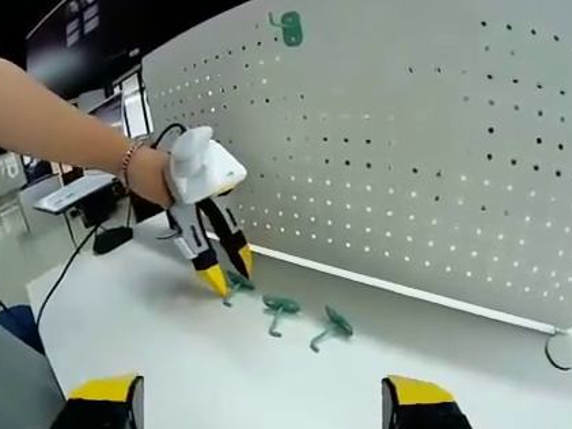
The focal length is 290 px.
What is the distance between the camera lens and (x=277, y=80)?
1.067 ft

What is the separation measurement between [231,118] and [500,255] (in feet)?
1.246

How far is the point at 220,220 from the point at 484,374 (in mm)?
355

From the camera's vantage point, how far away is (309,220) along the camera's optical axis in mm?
379

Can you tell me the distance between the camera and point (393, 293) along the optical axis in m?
0.330

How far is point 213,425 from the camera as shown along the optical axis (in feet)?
0.605

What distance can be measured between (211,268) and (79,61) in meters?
0.764

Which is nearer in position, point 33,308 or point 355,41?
point 355,41

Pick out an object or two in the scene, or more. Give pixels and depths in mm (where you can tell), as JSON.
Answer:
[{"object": "white perforated mounting board", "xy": [417, 143], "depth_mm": 262}, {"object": "dark cable", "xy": [550, 361]}]

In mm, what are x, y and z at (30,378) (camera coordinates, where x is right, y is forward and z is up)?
(-293, 190, -182)

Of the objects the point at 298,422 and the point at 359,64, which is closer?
the point at 298,422

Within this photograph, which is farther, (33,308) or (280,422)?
(33,308)

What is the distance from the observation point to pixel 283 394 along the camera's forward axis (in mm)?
214

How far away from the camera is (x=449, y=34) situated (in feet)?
0.647

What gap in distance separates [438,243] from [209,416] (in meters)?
0.284

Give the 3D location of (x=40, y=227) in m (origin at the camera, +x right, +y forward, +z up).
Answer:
(-3.397, 2.922, -0.074)

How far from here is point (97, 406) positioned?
0.205ft

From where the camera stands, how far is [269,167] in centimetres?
38.4
